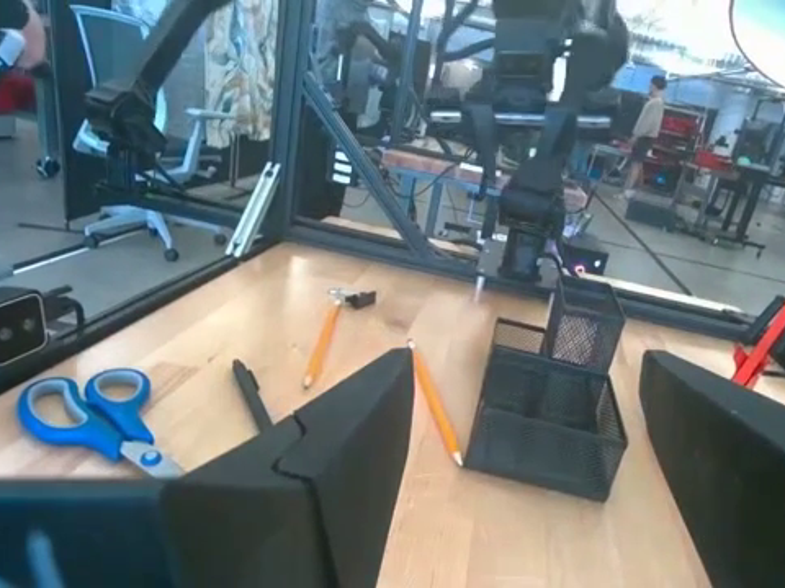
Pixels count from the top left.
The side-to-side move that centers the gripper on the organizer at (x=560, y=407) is 7.4 cm to the right.
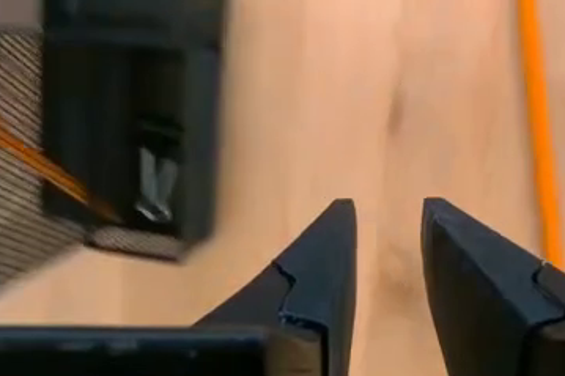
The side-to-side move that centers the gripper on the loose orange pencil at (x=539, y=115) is 8.4 cm to the right.
